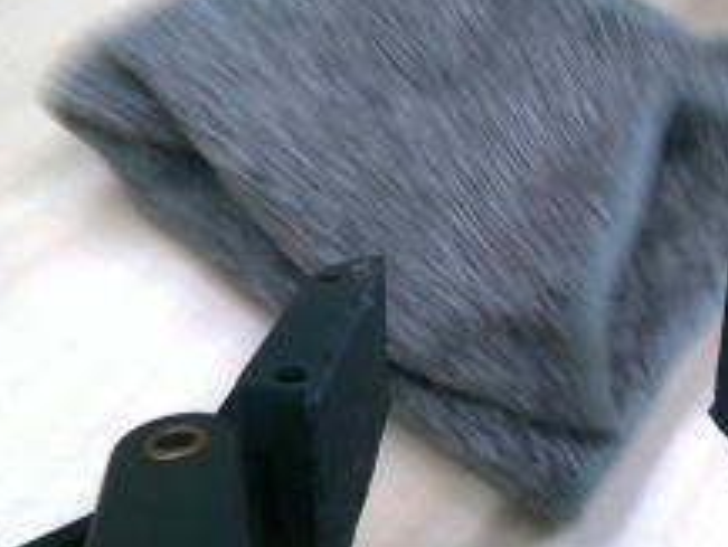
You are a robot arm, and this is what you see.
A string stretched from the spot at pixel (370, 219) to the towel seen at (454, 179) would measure 0.9 inches.
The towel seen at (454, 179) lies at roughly 6.5 inches from the camera.
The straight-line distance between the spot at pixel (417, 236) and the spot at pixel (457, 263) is 0.4 inches.
